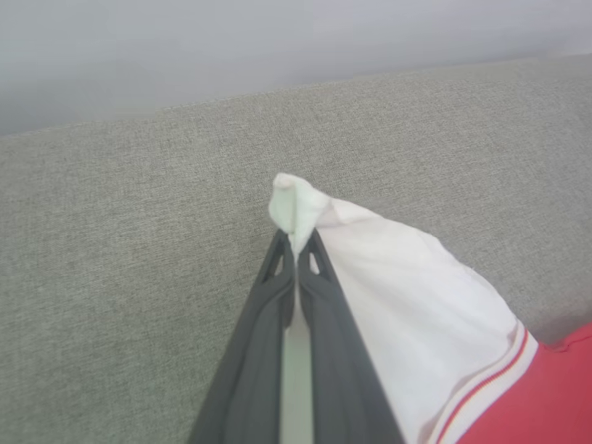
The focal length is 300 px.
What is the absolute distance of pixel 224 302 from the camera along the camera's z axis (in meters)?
0.17

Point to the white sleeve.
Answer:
(411, 296)

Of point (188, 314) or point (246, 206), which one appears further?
point (246, 206)

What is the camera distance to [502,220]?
20.8 cm

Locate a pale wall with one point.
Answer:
[289, 50]

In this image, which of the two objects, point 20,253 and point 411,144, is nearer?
point 20,253

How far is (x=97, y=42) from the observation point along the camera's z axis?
0.966 feet

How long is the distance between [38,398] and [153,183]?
12.3cm

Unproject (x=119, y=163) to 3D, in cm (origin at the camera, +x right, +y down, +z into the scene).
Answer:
(-11.4, -3.8, 19.9)

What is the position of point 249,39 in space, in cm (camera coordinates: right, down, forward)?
(-5.1, -20.0, 32.6)

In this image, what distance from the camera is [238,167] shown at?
20.6 cm

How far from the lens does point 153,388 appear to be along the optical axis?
0.501 ft

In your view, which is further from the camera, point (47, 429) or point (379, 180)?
point (379, 180)

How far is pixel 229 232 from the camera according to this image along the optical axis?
186mm

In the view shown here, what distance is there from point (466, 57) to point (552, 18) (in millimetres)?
123

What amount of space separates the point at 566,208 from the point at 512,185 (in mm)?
48

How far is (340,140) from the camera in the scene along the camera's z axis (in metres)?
0.22

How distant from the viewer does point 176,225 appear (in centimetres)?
18.5

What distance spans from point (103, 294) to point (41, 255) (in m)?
0.04
